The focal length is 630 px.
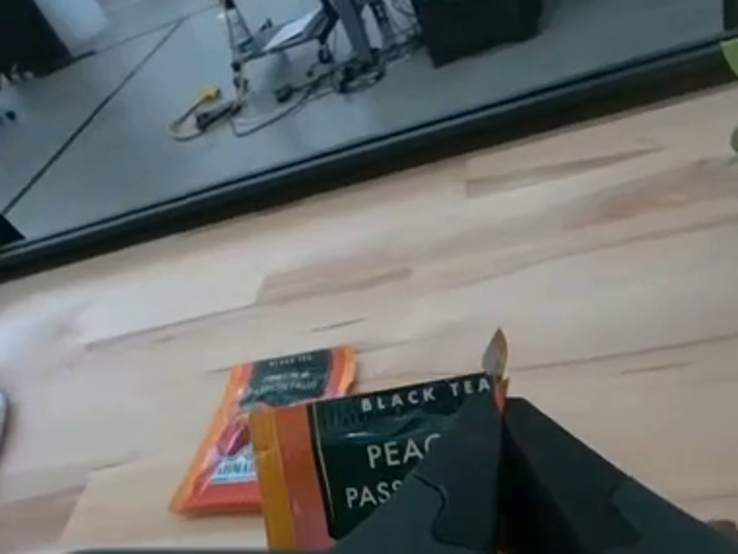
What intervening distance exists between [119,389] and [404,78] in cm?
265.2

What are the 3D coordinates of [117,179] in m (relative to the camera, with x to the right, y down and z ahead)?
(-1.209, -0.467, 3.238)

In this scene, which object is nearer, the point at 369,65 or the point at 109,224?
the point at 109,224

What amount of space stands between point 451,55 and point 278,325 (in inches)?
104.03

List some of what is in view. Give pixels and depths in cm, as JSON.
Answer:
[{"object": "red-orange tea sachet", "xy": [368, 465], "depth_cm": 10.7}]

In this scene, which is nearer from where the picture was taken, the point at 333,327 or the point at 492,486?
the point at 492,486

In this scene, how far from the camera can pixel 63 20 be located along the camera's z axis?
191.51 inches

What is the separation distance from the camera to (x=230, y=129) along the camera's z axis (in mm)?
3144

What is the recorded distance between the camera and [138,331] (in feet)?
1.219

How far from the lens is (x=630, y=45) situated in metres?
2.236

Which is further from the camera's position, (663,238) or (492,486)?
(663,238)

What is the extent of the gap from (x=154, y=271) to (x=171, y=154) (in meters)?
2.950

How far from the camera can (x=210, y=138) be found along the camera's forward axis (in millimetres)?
3159

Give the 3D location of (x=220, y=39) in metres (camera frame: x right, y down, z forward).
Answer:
(-0.941, -1.523, 4.268)

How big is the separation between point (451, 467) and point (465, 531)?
15mm

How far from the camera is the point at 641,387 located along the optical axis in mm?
209

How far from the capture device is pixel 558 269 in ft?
0.884

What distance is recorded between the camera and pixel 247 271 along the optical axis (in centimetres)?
37.3
